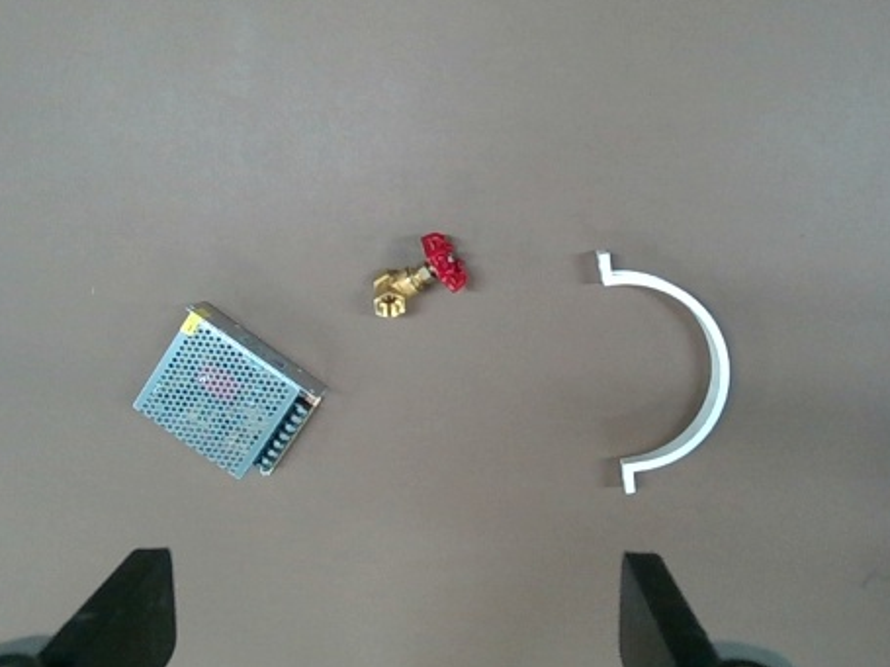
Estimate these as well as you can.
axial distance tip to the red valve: 0.43 m
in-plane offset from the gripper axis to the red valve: 0.01 m right, then 0.07 m up
